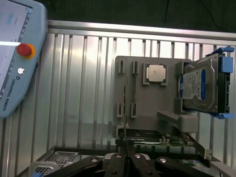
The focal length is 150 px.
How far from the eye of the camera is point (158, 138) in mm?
309

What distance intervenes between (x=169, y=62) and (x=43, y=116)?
36.5 centimetres

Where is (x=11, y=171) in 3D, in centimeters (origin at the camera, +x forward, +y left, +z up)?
(36.9, 27.2, -20.9)

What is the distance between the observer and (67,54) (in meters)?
0.388

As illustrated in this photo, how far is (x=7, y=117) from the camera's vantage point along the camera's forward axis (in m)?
0.375

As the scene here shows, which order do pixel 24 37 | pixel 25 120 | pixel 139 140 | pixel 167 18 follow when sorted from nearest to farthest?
pixel 139 140 < pixel 24 37 < pixel 25 120 < pixel 167 18

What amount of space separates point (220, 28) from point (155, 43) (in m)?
1.297

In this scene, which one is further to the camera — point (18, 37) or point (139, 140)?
point (18, 37)

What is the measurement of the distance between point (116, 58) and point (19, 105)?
11.17 inches

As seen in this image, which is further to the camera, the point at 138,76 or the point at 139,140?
the point at 138,76

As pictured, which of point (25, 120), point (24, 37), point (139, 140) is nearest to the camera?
point (139, 140)

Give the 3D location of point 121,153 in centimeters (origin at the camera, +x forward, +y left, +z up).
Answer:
(11.3, -0.3, -5.0)

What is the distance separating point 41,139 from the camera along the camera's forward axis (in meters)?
0.378

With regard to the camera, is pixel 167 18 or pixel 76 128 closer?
pixel 76 128

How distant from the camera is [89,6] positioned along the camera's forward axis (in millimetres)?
1245

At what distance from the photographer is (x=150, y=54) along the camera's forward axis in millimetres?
395

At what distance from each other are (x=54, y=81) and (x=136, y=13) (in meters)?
1.138

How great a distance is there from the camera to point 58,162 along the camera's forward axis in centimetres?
31.7

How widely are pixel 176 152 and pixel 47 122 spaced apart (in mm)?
351

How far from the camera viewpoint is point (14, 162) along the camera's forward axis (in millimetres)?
370

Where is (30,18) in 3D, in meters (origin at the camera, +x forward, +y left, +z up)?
(0.351, 0.213, 0.174)

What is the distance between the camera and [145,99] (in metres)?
0.382

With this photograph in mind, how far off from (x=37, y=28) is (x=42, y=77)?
0.398 ft
